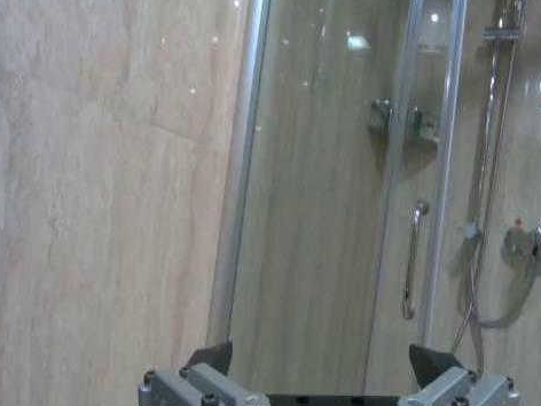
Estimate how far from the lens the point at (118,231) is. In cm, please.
71.2 centimeters
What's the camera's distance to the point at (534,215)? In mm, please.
1175 millimeters
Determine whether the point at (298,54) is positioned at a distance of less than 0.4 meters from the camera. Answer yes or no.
no
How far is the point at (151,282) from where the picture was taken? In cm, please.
76.3 centimeters
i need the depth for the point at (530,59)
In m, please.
1.246 meters
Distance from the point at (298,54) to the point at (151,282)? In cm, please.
47.7 centimeters
